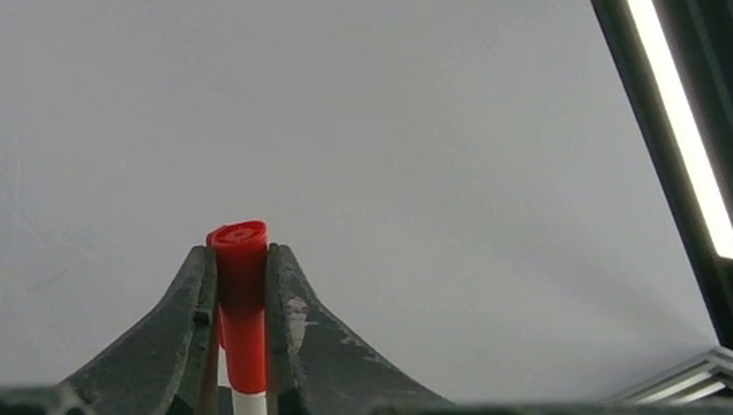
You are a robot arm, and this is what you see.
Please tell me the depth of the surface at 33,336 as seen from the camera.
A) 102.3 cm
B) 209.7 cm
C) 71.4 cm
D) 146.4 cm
C)
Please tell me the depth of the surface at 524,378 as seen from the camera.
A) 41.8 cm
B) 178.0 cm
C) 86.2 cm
C)
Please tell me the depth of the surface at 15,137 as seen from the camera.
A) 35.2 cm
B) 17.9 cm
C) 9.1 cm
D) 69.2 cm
D)
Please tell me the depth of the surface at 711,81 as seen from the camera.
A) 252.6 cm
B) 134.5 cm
A)
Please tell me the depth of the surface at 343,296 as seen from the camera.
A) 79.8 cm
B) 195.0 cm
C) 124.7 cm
A)
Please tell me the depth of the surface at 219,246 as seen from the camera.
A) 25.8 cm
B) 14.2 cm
B)
